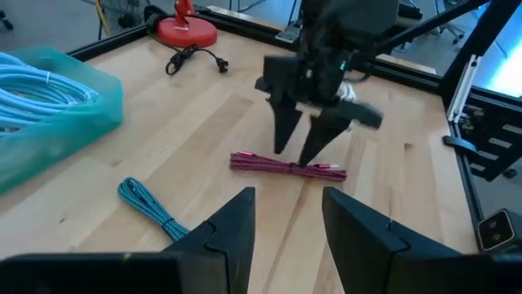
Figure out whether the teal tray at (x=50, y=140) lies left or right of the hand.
left
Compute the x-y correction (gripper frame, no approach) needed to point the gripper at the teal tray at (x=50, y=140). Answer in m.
left: 0.269 m / down: 0.042 m
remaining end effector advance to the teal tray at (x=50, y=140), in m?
0.204 m
